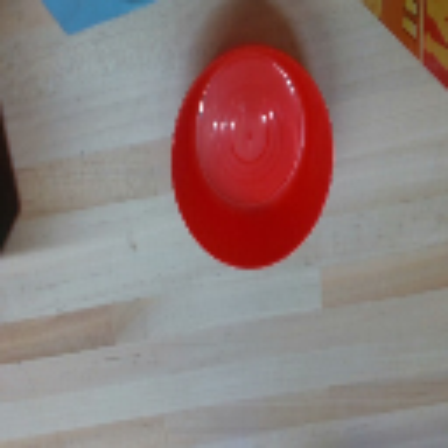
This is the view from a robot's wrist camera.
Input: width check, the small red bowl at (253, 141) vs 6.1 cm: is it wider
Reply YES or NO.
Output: YES.
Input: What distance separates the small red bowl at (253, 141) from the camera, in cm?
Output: 34.9 cm.
